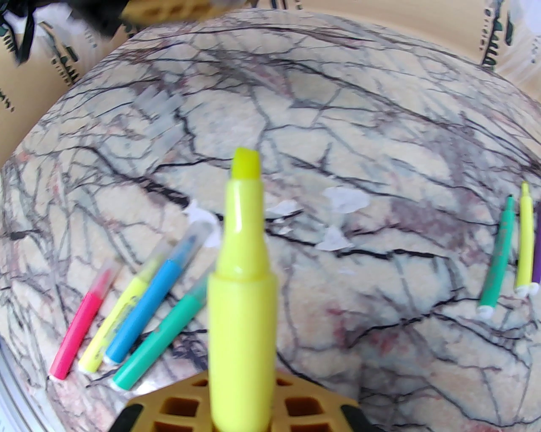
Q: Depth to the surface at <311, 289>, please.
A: Approximately 184 mm.
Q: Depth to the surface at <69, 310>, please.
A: Approximately 216 mm.
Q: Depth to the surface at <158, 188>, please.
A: Approximately 258 mm.
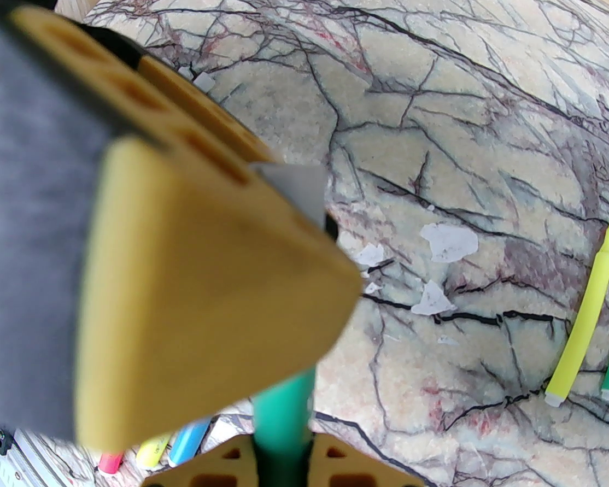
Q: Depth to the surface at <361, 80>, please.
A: Approximately 251 mm.
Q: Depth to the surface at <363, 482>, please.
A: Approximately 66 mm.
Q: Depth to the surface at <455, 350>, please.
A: Approximately 190 mm.
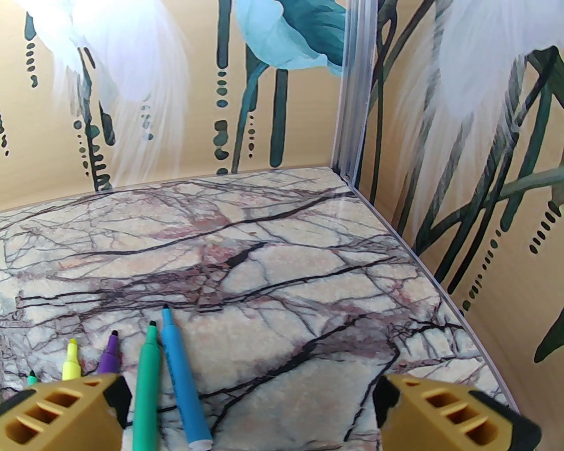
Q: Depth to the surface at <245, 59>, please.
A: Approximately 367 mm.
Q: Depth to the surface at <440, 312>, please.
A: Approximately 227 mm.
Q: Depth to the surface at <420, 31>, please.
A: Approximately 258 mm.
